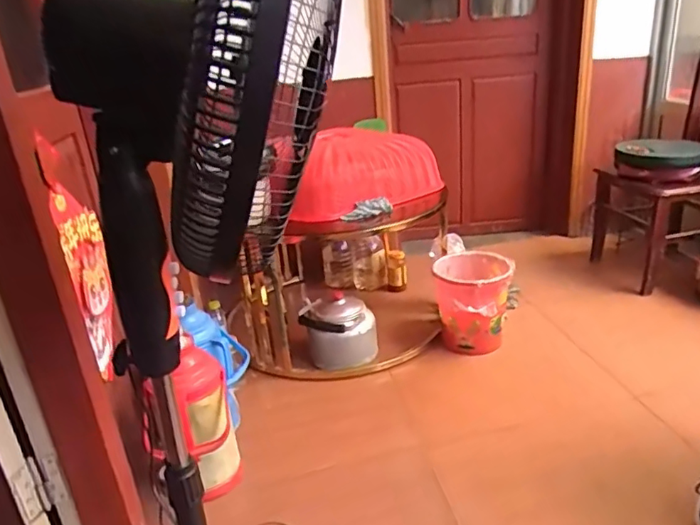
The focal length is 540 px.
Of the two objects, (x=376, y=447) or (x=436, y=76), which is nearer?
(x=376, y=447)

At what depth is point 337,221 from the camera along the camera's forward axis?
1497 millimetres

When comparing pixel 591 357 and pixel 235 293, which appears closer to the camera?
pixel 591 357

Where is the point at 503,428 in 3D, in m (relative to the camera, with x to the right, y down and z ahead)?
(0.384, 0.416, 1.325)

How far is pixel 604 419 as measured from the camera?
139.5 centimetres

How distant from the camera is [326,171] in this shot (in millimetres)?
1616

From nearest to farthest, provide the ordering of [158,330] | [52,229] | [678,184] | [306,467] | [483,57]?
1. [158,330]
2. [52,229]
3. [306,467]
4. [678,184]
5. [483,57]

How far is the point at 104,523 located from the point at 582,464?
1.00m

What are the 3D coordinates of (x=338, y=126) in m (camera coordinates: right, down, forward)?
(-0.037, -0.478, 1.911)

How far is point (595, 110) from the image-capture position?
88.13 inches

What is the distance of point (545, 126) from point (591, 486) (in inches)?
65.89

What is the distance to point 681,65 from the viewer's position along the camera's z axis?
7.493ft

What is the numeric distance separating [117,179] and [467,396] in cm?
113.5

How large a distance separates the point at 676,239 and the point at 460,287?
96.1 cm

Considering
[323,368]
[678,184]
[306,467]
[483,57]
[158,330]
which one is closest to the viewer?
[158,330]

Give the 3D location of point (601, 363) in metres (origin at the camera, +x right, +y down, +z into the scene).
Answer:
(0.787, 0.315, 1.633)

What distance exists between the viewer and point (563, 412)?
1410mm

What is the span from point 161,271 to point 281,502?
804 millimetres

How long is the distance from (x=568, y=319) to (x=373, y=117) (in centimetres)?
104.1

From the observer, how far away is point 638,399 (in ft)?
4.77

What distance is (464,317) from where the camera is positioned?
1547 mm

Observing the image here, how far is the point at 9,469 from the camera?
86.9 centimetres

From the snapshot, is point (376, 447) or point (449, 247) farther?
point (449, 247)
